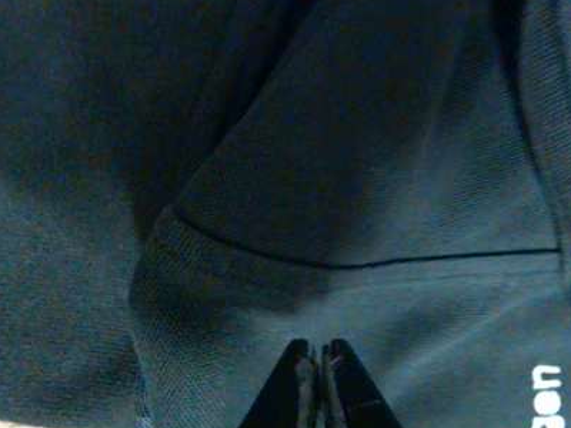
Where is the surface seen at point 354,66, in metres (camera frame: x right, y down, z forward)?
(0.016, -0.034, 0.104)

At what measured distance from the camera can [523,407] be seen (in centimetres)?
14.1

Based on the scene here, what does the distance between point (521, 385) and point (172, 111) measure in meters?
0.131

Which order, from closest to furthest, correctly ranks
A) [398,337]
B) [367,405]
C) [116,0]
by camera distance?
[367,405]
[116,0]
[398,337]

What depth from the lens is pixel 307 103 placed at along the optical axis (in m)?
0.105

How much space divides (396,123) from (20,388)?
111 mm

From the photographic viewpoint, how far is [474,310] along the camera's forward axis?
0.415ft

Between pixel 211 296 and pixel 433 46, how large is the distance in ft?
0.251

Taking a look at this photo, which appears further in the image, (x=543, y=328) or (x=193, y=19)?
(x=543, y=328)

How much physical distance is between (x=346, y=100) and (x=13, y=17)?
7.2cm

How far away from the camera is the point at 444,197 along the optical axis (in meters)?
0.114

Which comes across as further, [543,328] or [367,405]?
[543,328]

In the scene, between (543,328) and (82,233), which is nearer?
(82,233)

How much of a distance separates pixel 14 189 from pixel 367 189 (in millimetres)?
79

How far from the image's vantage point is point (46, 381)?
119 millimetres

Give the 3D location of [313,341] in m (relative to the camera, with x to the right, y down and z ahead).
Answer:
(0.007, 0.031, 0.114)

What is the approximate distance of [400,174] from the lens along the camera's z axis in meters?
0.110

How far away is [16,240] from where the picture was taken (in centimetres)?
11.0

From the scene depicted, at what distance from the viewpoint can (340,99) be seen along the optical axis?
10.5cm

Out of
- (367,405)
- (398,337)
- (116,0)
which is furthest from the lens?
(398,337)

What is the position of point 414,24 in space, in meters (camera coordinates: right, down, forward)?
(0.030, -0.043, 0.103)

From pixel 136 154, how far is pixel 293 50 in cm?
4.3

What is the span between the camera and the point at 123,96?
10.5 cm
